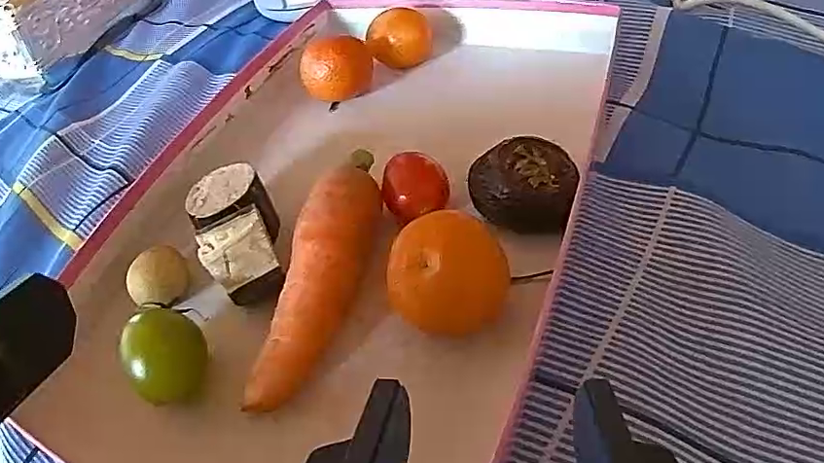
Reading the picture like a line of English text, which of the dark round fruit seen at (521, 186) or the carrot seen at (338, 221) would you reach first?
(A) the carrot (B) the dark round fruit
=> (A) the carrot
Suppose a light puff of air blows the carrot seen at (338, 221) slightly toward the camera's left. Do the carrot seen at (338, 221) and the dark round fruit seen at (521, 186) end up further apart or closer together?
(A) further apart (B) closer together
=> (A) further apart
